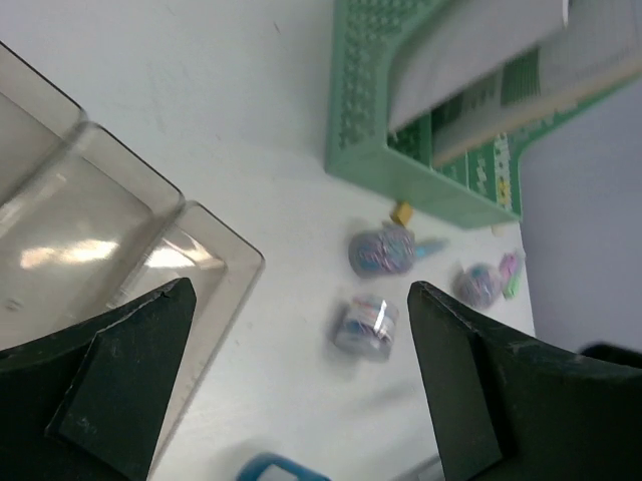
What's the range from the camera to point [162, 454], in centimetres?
30.2 cm
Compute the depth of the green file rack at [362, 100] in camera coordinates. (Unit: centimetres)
43.3 cm
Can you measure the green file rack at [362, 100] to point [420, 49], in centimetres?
7.7 cm
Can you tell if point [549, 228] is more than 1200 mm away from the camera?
nope
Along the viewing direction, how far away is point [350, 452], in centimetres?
42.8 cm
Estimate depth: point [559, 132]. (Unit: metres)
0.811 m
